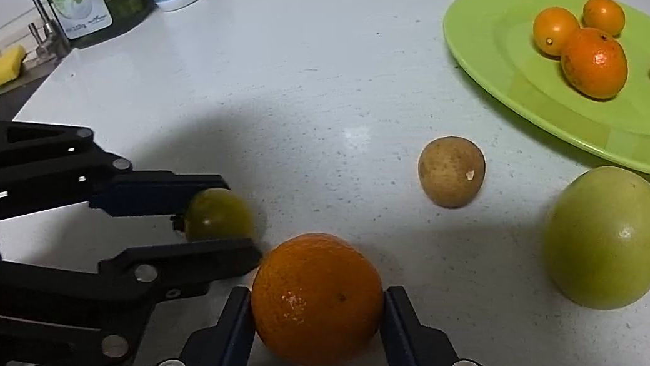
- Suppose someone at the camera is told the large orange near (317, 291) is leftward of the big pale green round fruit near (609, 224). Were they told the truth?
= yes
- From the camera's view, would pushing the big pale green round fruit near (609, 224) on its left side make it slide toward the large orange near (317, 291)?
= no
